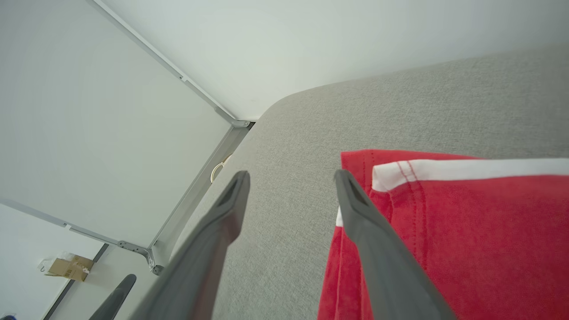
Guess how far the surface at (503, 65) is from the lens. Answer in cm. 17.1
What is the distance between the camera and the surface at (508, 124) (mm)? 143
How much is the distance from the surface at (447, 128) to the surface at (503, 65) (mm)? 70
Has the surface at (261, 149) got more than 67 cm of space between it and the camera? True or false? False.
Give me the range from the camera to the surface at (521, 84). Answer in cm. 15.1
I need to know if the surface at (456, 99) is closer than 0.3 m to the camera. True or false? True.
